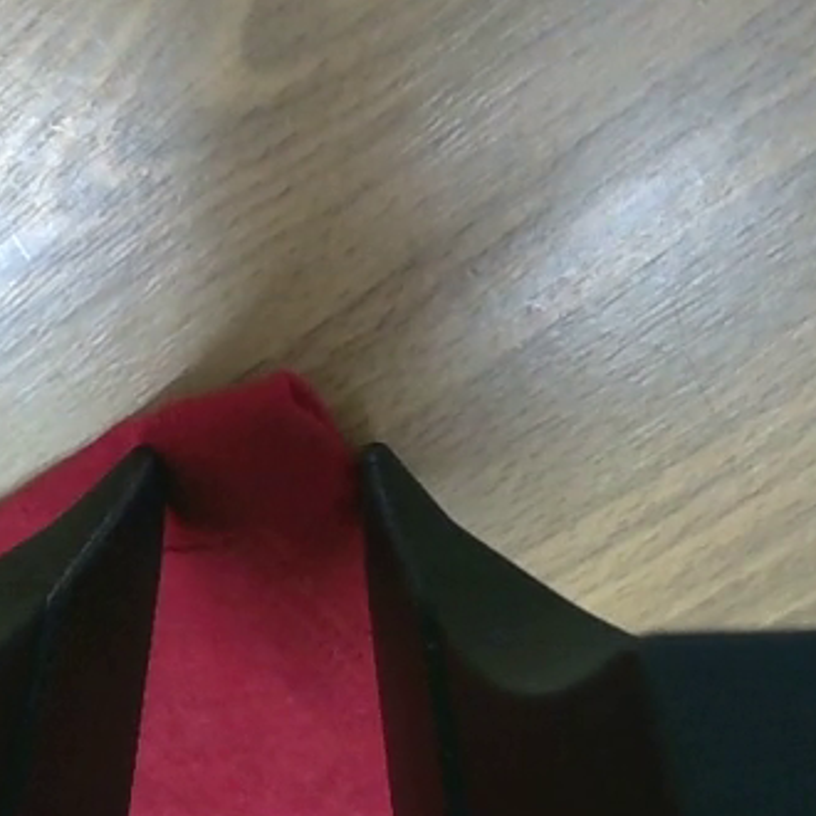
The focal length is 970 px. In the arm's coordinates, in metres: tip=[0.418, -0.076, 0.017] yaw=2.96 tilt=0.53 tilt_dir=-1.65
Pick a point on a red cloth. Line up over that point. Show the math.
Red cloth: pixel (258, 802)
Spot straight below the gripper: (256, 467)
Error right in the picture ≈ -0.002 m
Error up in the picture ≈ -0.071 m
Picture right, in the arm's axes = (cos(yaw), sin(yaw)) = (cos(2.96), sin(2.96)) = (-0.984, 0.181)
Picture up, in the arm's axes = (-sin(yaw), cos(yaw)) = (-0.181, -0.984)
Move = error right × picture right + error up × picture up = -0.002 × (-0.984, 0.181) + (-0.071) × (-0.181, -0.984) = (0.015, 0.070) m
New position = tip + move = (0.418, -0.076) + (0.015, 0.070) = (0.433, -0.006) m
Length of the move = √(0.015² + 0.070²) = 0.072 m
Lined up before the move (within 0.02 m)? 0.072 ≥ 0.02, so no
